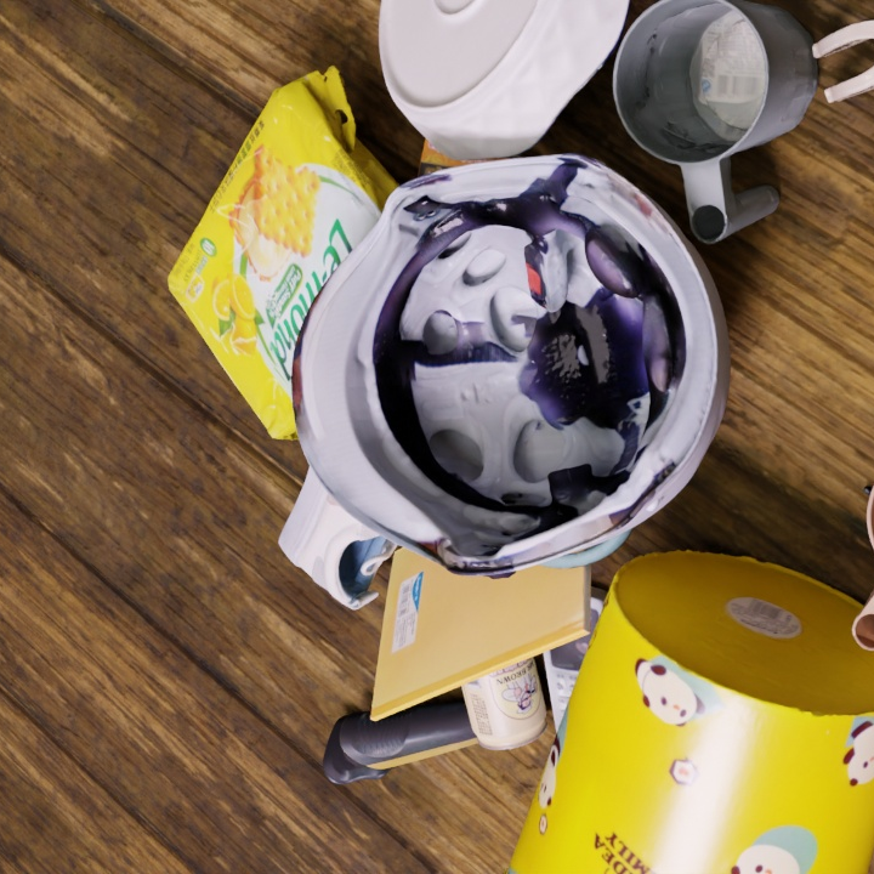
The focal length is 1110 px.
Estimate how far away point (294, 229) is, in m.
0.755
